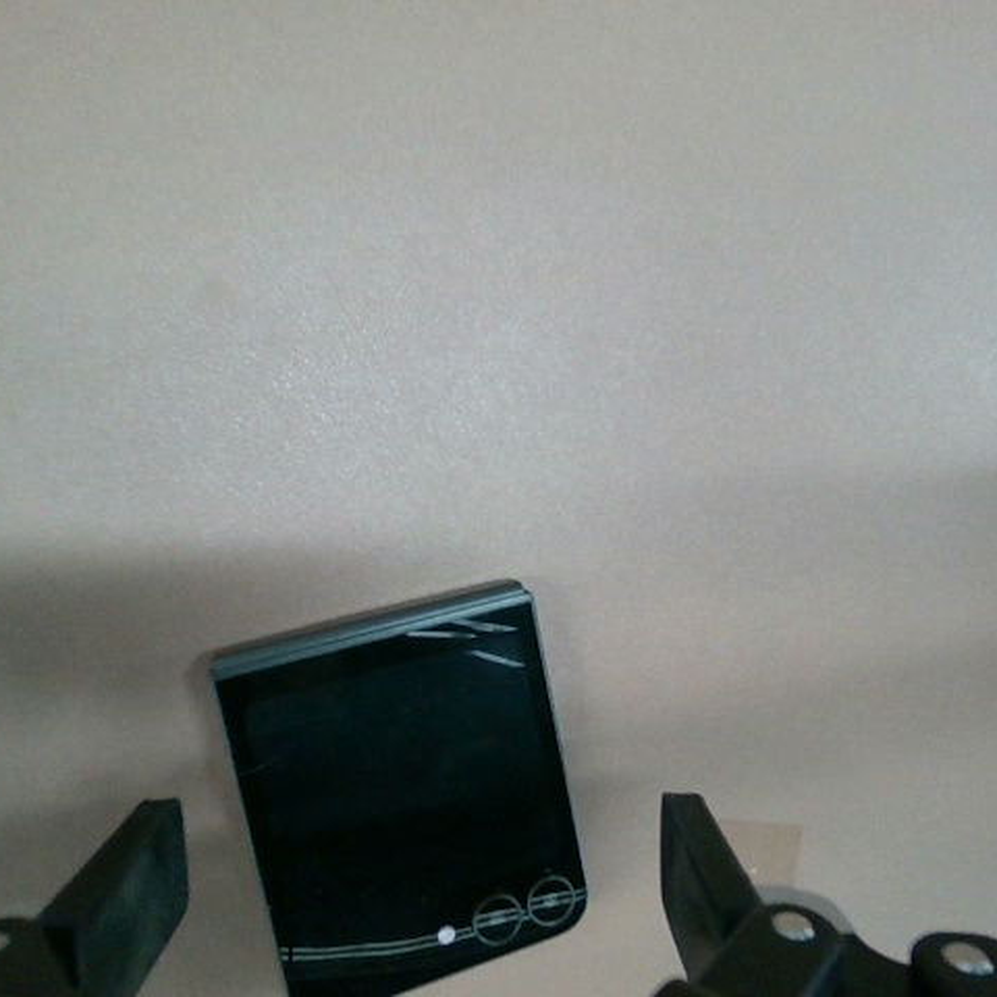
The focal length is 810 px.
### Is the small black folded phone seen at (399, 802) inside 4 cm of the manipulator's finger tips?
Yes.

